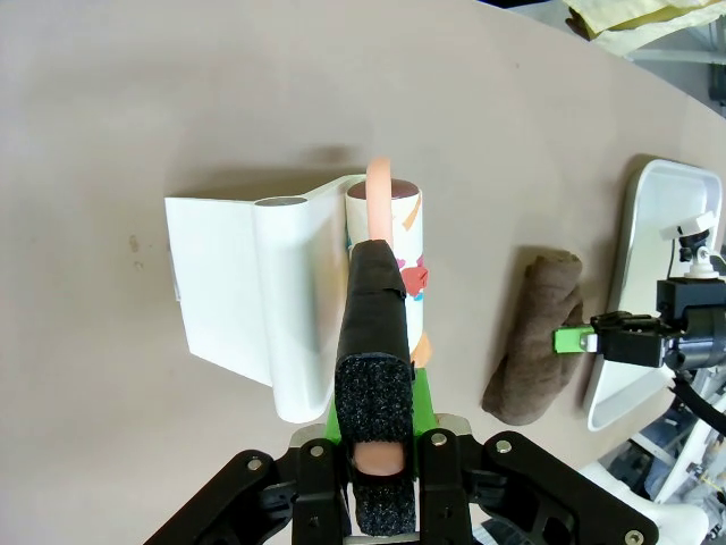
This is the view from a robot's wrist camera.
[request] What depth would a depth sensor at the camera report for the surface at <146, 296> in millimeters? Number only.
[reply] 231
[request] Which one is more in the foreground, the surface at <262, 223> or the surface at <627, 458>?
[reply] surface at <262, 223>
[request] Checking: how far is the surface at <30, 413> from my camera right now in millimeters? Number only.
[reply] 214
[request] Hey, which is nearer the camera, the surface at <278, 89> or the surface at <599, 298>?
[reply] surface at <278, 89>
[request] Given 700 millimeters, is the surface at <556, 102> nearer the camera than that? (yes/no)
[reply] yes
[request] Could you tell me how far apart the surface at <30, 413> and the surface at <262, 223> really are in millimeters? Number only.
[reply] 241
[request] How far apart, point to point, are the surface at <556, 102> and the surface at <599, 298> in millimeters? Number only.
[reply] 237
